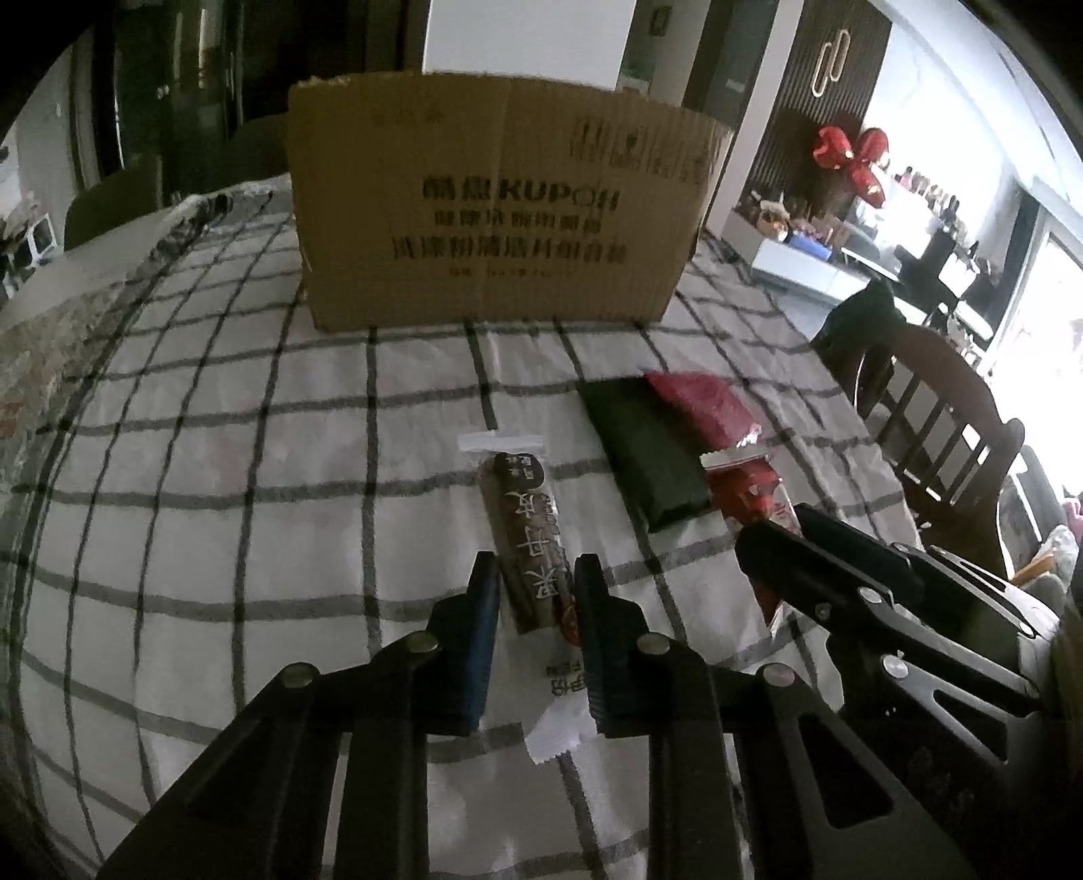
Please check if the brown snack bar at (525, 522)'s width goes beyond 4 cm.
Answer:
No.
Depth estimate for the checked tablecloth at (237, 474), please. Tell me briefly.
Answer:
The range from the camera to the checked tablecloth at (237, 474) is 15.8 cm.
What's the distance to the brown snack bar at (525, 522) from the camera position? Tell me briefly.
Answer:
The camera is separated from the brown snack bar at (525, 522) by 13.0 cm.
